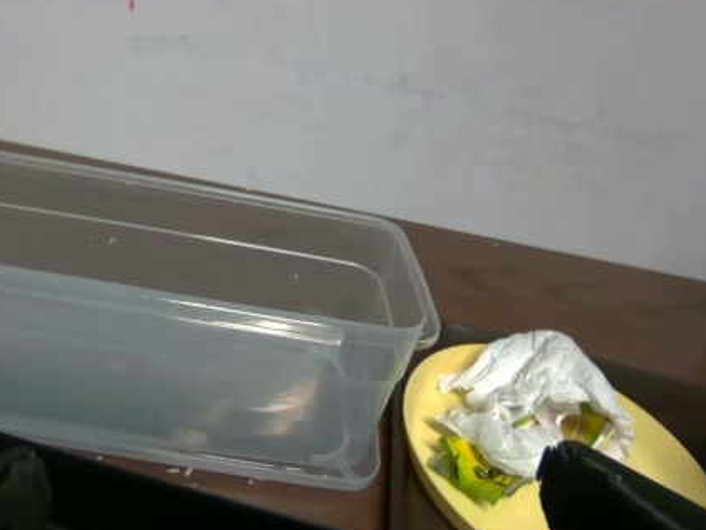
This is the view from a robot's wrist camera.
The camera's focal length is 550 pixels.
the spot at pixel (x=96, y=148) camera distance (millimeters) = 567
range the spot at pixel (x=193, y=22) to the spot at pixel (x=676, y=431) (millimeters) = 531
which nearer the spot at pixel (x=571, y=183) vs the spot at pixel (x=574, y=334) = spot at pixel (x=574, y=334)
